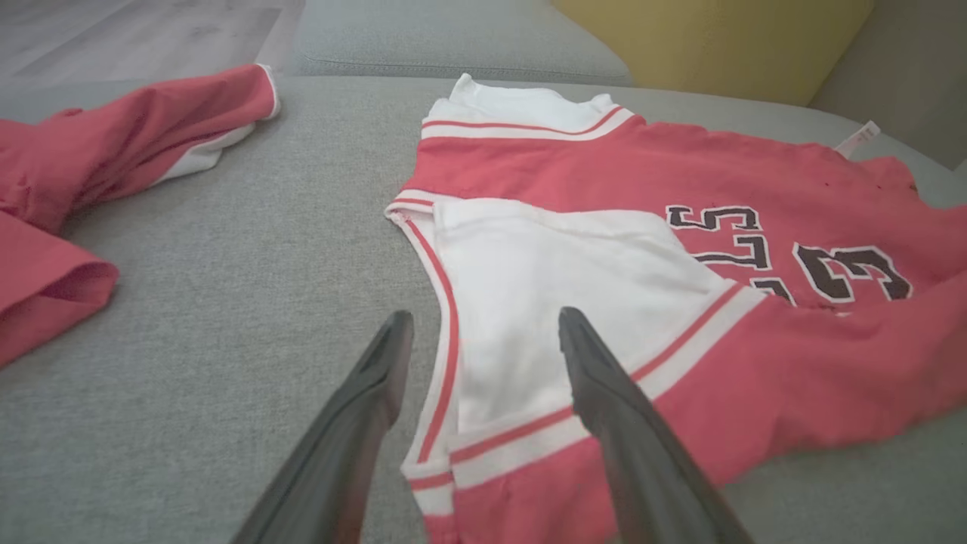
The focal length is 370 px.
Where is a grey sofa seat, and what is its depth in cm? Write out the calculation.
Pixel: (511, 40)
Edge pixels: (296, 33), (602, 43)
Apparent size = √((602 − 296)² + (43 − 33)²) = 306 px
Actual size ≈ 50.9 cm
Depth = focal length × actual size ÷ apparent size = 370 × 50.9 ÷ 306 = 61.5 cm
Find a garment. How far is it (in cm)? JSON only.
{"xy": [562, 201], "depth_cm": 20.9}
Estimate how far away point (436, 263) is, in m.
0.175
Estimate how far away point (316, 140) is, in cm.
23.8
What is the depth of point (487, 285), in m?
0.163
